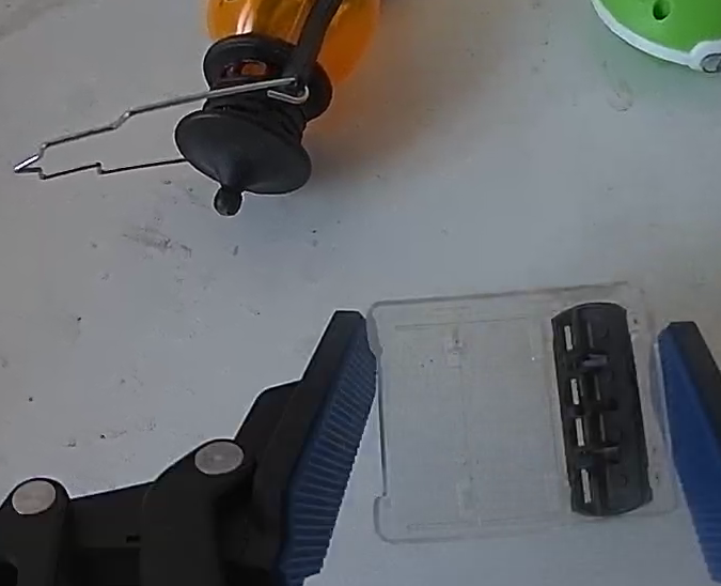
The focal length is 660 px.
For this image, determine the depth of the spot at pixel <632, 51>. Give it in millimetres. about 193 mm
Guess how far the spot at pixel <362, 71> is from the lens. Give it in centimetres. about 20.7 cm
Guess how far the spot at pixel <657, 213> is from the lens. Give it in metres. about 0.169 m
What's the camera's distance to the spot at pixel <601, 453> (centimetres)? about 11.2 cm
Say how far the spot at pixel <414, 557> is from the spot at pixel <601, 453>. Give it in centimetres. about 5.7 cm
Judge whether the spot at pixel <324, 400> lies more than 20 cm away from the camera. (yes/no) no
